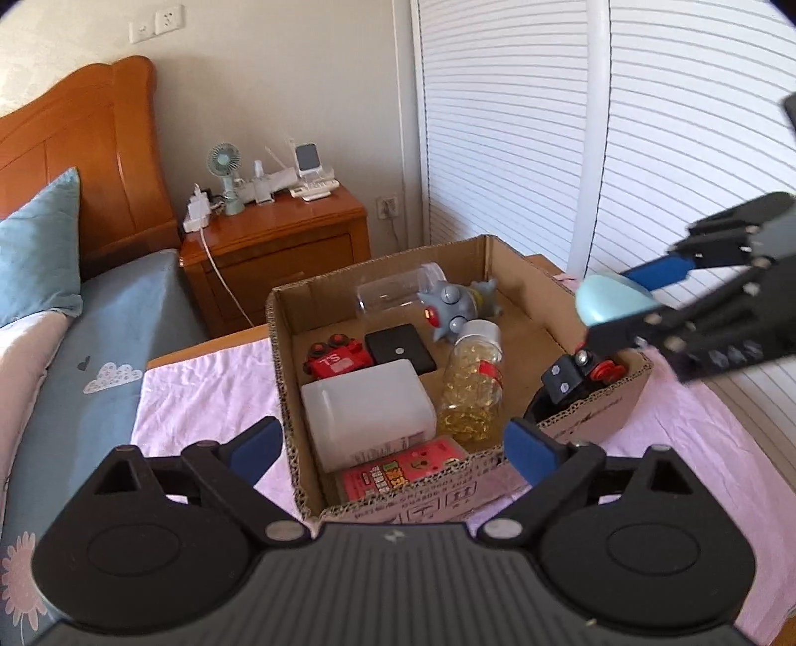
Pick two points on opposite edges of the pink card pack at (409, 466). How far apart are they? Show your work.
Physical size ≈ 8.5 cm
Edges: (341, 490), (462, 448)
Size in pixels = sqrt((462 - 341)^2 + (490 - 448)^2) = 128 px
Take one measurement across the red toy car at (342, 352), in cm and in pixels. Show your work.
Physical size ≈ 5.3 cm
Edges: (305, 363), (363, 347)
Size in pixels = sqrt((363 - 305)^2 + (363 - 347)^2) = 60 px
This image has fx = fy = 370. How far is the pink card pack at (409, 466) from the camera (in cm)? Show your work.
Distance from the camera = focal length * physical size / size in pixels = 370 * 8.5 / 128 = 24.6 cm
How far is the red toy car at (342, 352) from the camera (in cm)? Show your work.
Distance from the camera = focal length * physical size / size in pixels = 370 * 5.3 / 60 = 32.7 cm
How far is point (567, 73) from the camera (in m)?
0.510
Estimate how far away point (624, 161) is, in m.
0.475
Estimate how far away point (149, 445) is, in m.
0.296
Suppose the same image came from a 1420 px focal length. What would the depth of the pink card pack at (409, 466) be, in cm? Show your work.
Distance from the camera = focal length * physical size / size in pixels = 1420 * 8.5 / 128 = 94.3 cm
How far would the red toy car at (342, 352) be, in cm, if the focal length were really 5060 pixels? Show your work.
Distance from the camera = focal length * physical size / size in pixels = 5060 * 5.3 / 60 = 447.0 cm
